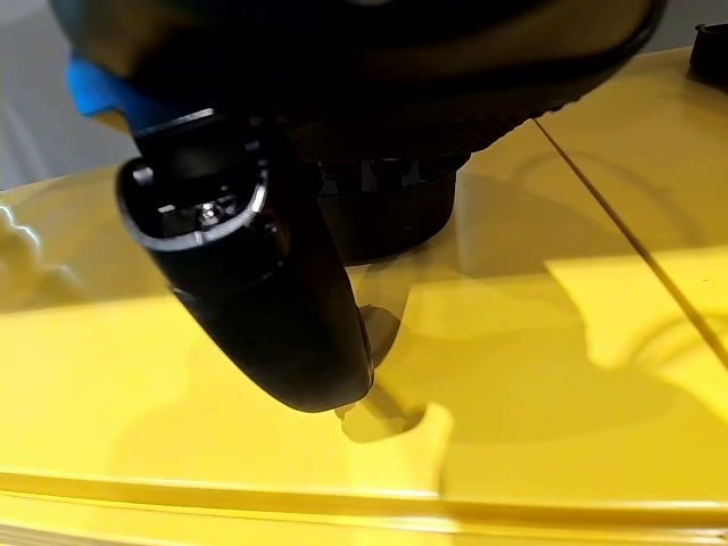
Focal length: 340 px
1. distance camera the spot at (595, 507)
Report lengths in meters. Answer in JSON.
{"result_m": 0.097}
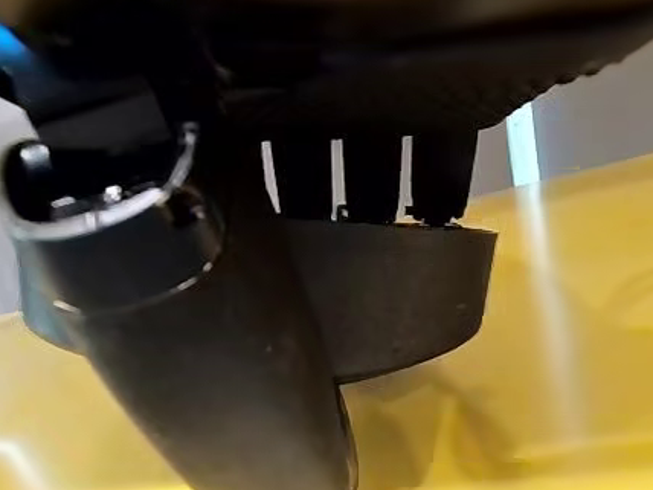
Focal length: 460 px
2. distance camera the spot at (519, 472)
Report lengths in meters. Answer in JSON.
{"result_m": 0.115}
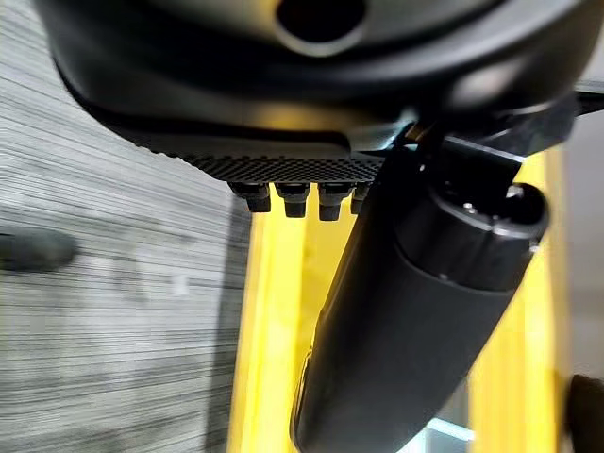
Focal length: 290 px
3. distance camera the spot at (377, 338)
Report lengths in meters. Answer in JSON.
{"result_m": 0.077}
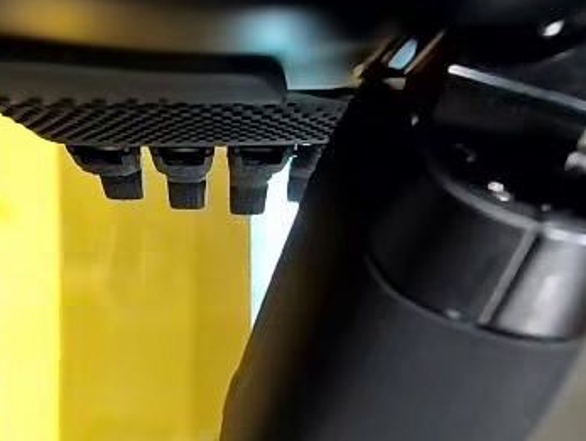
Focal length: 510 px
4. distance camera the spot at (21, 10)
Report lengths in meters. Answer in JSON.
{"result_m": 0.054}
